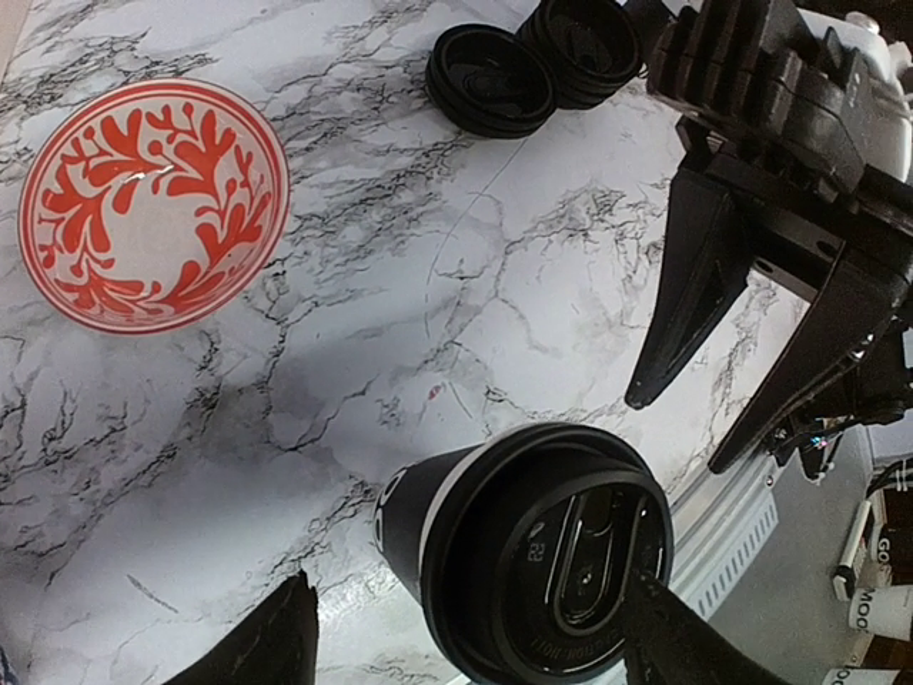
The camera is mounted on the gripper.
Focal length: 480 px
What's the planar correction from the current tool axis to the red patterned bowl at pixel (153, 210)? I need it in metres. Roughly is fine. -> 0.15 m left, then 0.07 m up
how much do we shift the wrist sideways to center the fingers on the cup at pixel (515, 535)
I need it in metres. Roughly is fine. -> 0.01 m right
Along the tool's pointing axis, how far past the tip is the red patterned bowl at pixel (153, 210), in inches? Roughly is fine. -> 5 in
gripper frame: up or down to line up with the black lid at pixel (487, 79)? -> up
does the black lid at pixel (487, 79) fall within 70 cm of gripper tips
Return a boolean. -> true
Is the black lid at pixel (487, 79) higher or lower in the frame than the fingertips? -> higher
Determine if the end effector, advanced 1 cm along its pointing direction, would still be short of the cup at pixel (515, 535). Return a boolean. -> true
